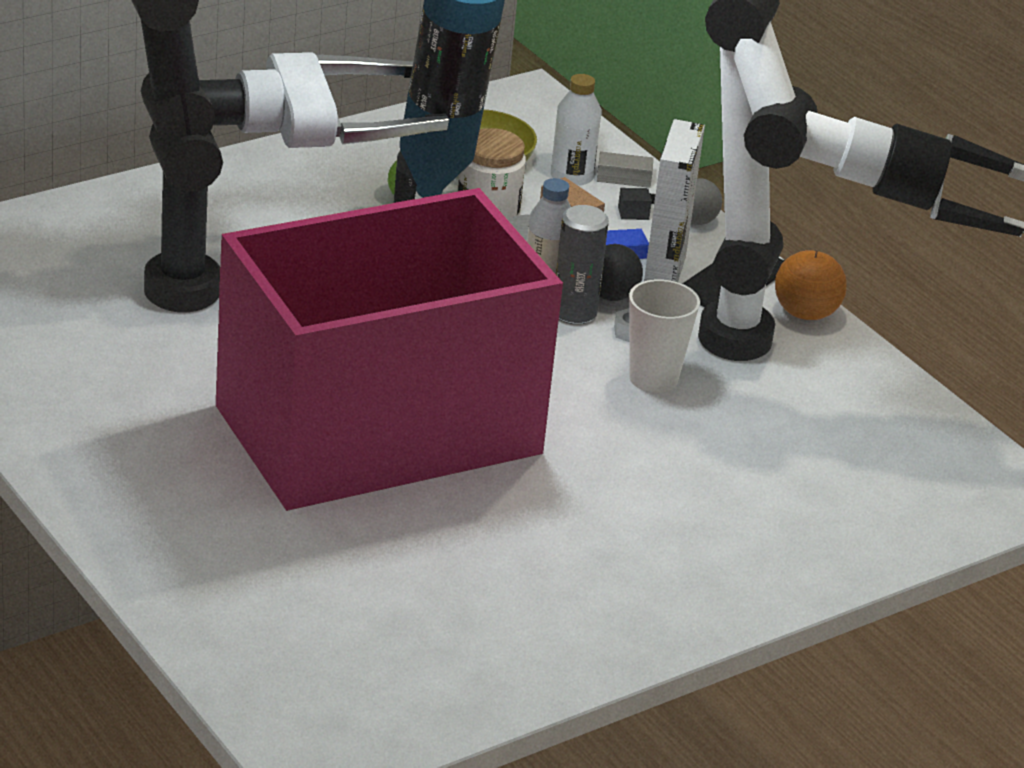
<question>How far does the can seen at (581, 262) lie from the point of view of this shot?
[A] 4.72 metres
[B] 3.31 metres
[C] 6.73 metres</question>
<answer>[B]</answer>
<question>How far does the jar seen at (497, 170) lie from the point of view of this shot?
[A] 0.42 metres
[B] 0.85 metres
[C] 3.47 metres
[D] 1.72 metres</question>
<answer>[C]</answer>
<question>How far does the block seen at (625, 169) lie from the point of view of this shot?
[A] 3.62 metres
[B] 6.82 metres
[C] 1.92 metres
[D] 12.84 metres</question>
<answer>[A]</answer>
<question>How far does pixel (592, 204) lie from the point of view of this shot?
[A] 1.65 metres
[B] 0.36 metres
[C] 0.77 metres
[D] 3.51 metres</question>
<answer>[D]</answer>
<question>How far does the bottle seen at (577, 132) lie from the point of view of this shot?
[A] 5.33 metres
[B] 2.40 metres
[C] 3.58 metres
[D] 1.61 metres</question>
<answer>[C]</answer>
